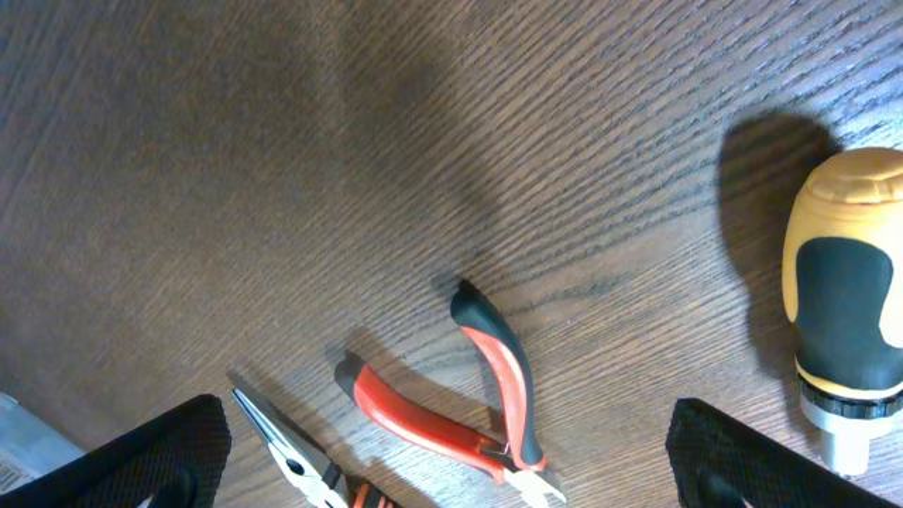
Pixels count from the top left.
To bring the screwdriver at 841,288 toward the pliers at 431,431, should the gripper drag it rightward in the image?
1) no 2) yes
1
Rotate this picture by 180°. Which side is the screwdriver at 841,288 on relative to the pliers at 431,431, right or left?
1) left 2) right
1
